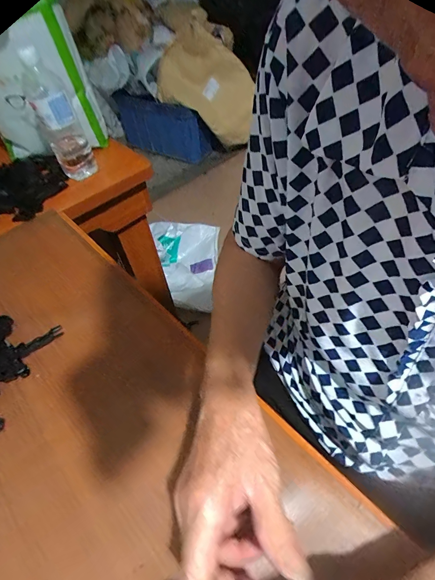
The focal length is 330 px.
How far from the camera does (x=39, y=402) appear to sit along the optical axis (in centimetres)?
35.4

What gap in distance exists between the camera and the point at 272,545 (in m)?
0.19

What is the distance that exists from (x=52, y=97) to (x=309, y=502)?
688mm

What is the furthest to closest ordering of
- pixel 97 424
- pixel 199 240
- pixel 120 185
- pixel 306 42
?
pixel 199 240, pixel 120 185, pixel 97 424, pixel 306 42

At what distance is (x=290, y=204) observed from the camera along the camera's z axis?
289mm

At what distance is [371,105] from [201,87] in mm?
1856

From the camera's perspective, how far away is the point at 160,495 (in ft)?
0.95

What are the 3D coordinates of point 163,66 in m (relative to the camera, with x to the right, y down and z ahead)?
(-0.284, -1.166, 1.707)

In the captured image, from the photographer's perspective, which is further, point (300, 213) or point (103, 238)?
point (103, 238)

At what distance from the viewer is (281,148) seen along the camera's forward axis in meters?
0.26

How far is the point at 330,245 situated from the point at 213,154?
1.77 meters

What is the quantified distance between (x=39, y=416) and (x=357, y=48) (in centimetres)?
41.2

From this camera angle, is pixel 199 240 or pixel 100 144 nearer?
pixel 100 144

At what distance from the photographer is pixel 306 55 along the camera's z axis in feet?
0.70

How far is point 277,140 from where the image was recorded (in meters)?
0.26

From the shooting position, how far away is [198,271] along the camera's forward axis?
129.6 centimetres

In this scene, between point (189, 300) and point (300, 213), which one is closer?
point (300, 213)

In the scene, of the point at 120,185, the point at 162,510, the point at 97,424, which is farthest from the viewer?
the point at 120,185

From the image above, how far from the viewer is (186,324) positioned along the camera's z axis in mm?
1121

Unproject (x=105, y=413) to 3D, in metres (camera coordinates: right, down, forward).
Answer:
(-0.117, 0.129, 0.342)

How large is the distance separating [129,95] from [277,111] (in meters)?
2.10

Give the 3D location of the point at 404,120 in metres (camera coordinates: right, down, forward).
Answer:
(0.100, -0.090, 0.175)

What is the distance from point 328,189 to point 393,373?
0.17m
